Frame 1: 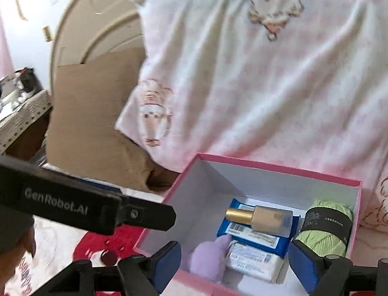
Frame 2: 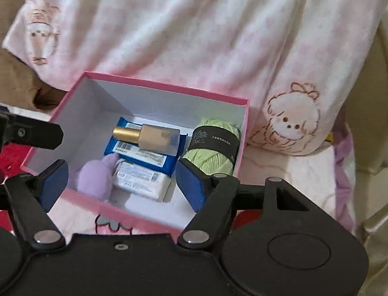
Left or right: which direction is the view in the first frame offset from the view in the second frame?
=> left
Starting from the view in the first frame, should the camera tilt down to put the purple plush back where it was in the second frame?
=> yes
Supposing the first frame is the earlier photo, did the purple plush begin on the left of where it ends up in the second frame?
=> no
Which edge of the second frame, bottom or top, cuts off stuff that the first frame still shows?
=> top
